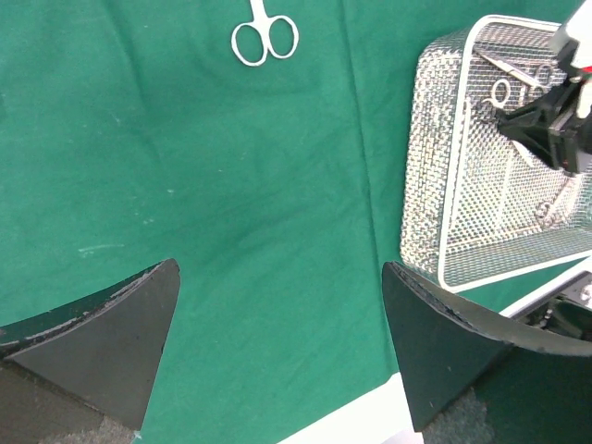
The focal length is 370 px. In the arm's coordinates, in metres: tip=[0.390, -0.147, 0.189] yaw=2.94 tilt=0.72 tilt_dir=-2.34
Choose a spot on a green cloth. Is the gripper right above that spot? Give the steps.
Green cloth: pixel (151, 150)
Spot straight below the gripper: (203, 193)
Error right in the image ≈ -0.036 m
Error up in the image ≈ 0.036 m
Image right, in the arm's axes = (cos(yaw), sin(yaw)) = (cos(2.94), sin(2.94)) = (-0.980, 0.200)
Image up, in the arm's axes = (-sin(yaw), cos(yaw)) = (-0.200, -0.980)
Move = error right × image right + error up × image up = -0.036 × (-0.980, 0.200) + 0.036 × (-0.200, -0.980) = (0.028, -0.042) m
Goal = tip + move = (0.390, -0.147) + (0.028, -0.042) = (0.418, -0.189) m
Distance to move = √(0.028² + (-0.042)²) = 0.050 m
Lined up (within 0.02 m)? 0.050 ≥ 0.02, so no
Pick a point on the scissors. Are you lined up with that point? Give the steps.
Scissors: pixel (262, 22)
Spot straight below the gripper: (203, 193)
Error right in the image ≈ 0.053 m
Error up in the image ≈ 0.129 m
Image right, in the arm's axes = (cos(yaw), sin(yaw)) = (cos(2.94), sin(2.94)) = (-0.980, 0.200)
Image up, in the arm's axes = (-sin(yaw), cos(yaw)) = (-0.200, -0.980)
Move = error right × image right + error up × image up = 0.053 × (-0.980, 0.200) + 0.129 × (-0.200, -0.980) = (-0.078, -0.116) m
Goal = tip + move = (0.390, -0.147) + (-0.078, -0.116) = (0.312, -0.263) m
Distance to move = √((-0.078)² + (-0.116)²) = 0.140 m
Lined up (within 0.02 m)? 0.140 ≥ 0.02, so no
